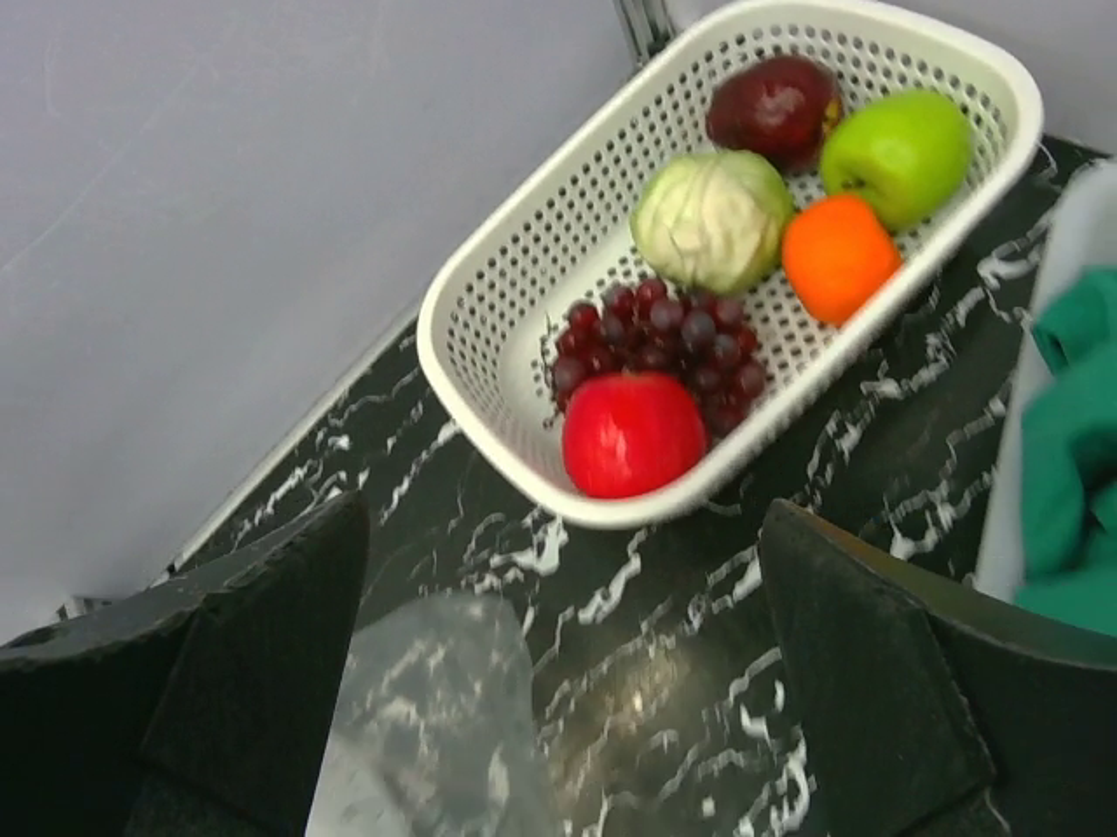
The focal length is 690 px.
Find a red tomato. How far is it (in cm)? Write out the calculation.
Position in the image: (634, 431)
Opposite edges: (562, 435), (707, 435)
Size in pixels = 707 - 562 = 145 px
Physical size ≈ 7.7 cm
Depth = focal length × physical size / size in pixels = 690 × 7.7 / 145 = 36.6 cm
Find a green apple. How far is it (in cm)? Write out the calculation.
Position in the image: (897, 152)
Opposite edges: (844, 120), (959, 186)
Size in pixels = √((959 - 844)² + (186 - 120)²) = 133 px
Physical size ≈ 7.5 cm
Depth = focal length × physical size / size in pixels = 690 × 7.5 / 133 = 38.9 cm
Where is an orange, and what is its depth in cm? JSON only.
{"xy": [840, 251], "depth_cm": 37.2}
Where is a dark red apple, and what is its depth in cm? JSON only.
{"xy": [777, 108], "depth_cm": 43.0}
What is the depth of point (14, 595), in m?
0.561
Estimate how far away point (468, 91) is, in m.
0.559
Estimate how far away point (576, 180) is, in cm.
47.8
